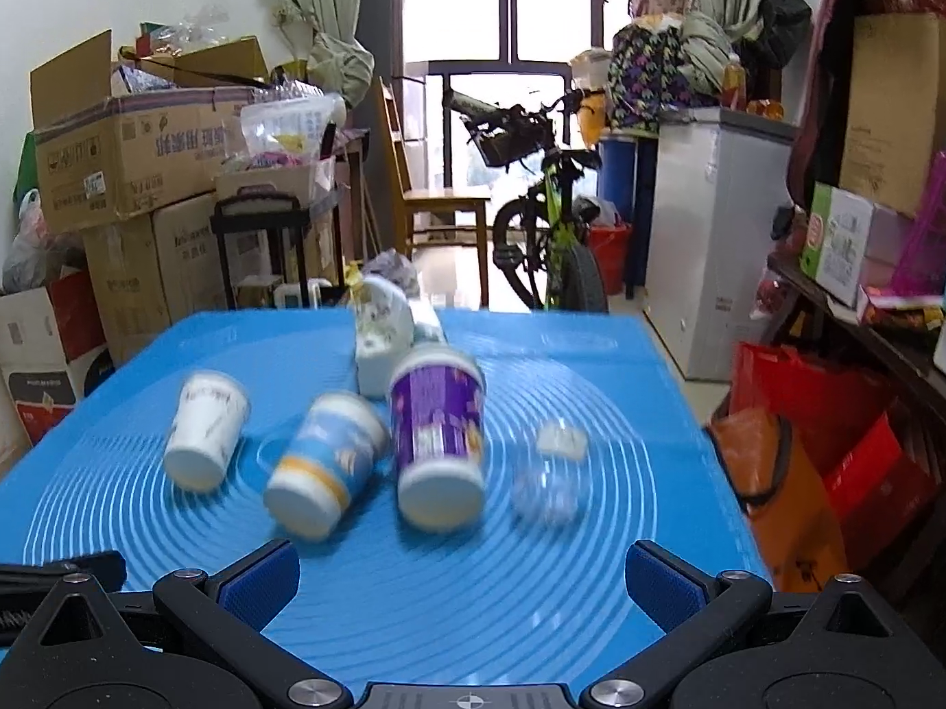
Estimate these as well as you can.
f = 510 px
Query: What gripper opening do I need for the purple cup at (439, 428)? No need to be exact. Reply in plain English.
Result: 60 mm wide.
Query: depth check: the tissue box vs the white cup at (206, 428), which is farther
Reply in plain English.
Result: Probably the tissue box.
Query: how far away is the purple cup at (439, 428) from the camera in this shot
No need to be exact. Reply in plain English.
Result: 326 mm, roughly.
